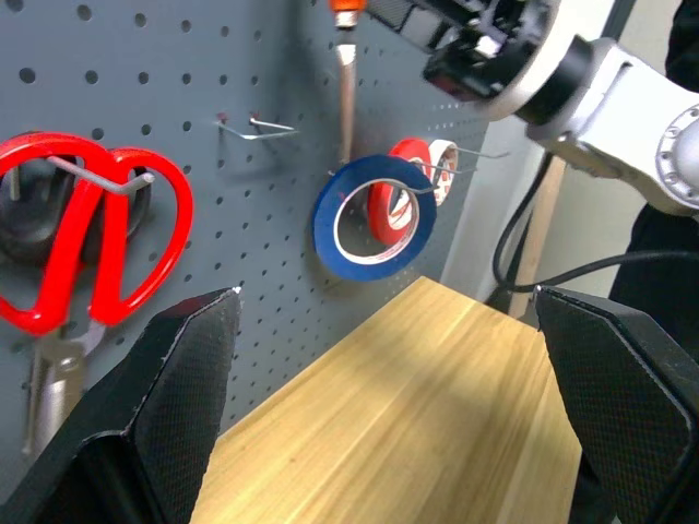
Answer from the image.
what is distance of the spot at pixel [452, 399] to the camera 43.5 cm
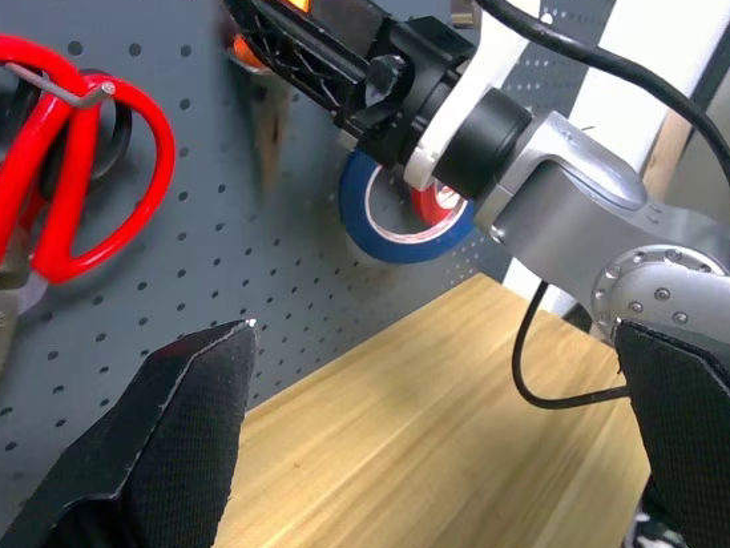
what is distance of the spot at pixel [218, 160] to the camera 28.7 cm
